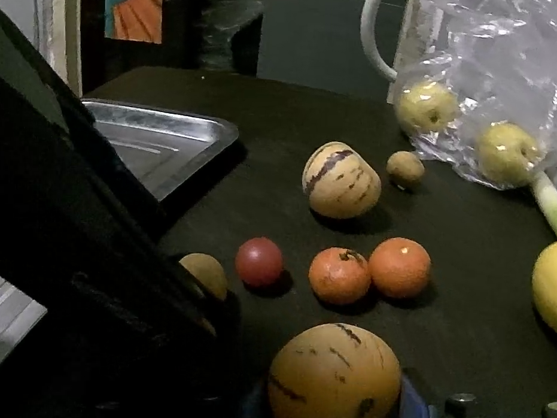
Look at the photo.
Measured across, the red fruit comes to two centimetres.
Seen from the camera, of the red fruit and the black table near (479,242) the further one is the black table.
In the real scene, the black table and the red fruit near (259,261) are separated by sixteen centimetres, point to point.
